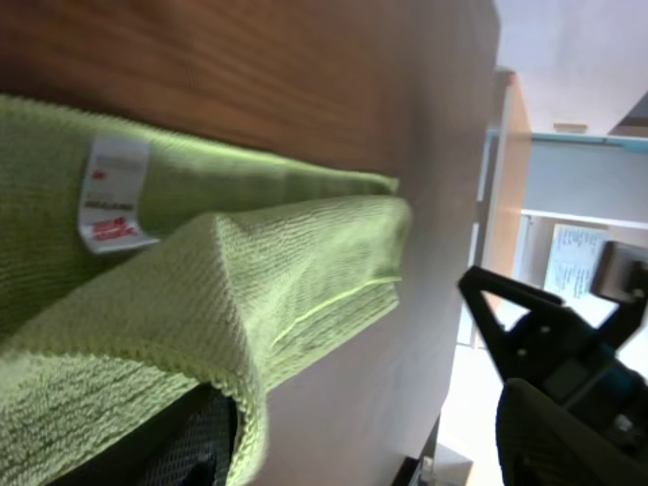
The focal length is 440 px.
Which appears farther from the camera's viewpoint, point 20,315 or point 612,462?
point 20,315

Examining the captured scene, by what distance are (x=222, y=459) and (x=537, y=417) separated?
0.062 meters

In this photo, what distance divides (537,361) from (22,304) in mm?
274

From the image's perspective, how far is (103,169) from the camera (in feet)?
0.472

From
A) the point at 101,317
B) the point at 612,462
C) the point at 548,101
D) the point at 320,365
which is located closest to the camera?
the point at 612,462

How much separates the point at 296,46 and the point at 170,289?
16.2cm

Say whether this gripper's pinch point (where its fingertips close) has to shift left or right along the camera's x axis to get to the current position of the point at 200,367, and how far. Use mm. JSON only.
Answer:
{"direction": "left", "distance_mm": 34}

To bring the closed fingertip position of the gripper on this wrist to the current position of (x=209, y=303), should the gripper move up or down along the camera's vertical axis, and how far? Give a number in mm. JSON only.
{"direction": "up", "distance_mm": 19}

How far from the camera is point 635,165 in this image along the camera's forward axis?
9.357 ft

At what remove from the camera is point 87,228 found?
142mm

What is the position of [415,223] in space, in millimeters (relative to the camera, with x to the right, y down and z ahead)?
(105, -22, 498)

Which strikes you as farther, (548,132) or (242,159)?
(548,132)

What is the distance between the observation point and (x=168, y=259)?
12.5 centimetres

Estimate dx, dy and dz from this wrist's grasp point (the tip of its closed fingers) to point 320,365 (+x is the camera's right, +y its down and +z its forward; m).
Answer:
(-0.009, 0.057, 0.231)

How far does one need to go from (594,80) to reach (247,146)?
1.340m

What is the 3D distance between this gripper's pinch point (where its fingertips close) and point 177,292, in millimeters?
53

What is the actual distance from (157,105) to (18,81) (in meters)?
0.045

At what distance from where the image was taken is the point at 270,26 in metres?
0.207

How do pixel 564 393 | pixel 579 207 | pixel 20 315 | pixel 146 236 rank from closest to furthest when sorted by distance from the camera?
1. pixel 20 315
2. pixel 146 236
3. pixel 564 393
4. pixel 579 207

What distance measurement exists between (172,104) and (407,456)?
687 mm

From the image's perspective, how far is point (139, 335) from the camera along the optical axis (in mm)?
101

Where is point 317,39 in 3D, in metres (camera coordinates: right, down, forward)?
(-0.003, -0.114, 0.246)

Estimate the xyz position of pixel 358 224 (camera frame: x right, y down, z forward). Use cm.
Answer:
(2.3, -1.2, 28.0)

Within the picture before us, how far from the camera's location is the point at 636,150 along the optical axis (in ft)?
9.312

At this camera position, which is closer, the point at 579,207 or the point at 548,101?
the point at 548,101

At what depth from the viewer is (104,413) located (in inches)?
5.70

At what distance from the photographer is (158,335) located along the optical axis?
0.102 metres
